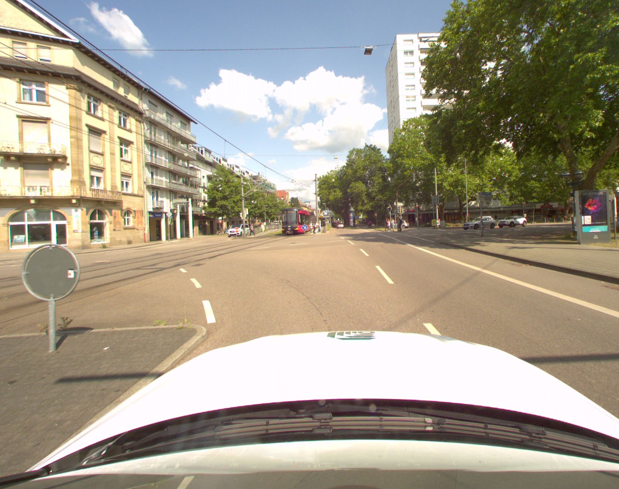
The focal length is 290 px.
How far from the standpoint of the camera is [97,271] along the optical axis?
12354 mm

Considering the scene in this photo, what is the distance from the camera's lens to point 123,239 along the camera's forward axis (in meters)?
34.6

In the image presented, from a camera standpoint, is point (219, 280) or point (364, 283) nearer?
point (364, 283)

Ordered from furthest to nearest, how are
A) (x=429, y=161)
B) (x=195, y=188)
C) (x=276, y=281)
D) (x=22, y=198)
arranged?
(x=195, y=188) → (x=429, y=161) → (x=22, y=198) → (x=276, y=281)

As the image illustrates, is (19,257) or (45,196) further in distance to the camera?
(45,196)

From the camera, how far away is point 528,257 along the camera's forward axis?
31.9ft

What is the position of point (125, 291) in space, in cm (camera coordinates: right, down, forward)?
(-443, 110, 799)

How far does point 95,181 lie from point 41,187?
4277 mm

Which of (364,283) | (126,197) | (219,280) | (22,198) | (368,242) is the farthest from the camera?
(126,197)

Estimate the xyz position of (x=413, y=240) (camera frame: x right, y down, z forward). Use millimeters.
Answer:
(7598, -262, 20590)

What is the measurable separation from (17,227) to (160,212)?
12976 millimetres

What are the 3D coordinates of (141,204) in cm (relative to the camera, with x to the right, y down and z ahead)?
(-1950, -476, 3734)

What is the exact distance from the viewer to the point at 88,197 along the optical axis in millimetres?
29642

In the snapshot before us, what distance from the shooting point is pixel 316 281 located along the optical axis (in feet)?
26.4

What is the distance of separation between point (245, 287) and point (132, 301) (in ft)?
7.63

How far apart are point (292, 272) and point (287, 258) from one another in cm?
357

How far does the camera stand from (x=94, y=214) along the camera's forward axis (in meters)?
31.2

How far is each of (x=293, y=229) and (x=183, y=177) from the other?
2395 centimetres

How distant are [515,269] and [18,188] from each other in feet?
118

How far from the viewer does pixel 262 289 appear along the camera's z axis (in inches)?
283

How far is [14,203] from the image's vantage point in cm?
2783

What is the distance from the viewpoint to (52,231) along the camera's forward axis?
110ft
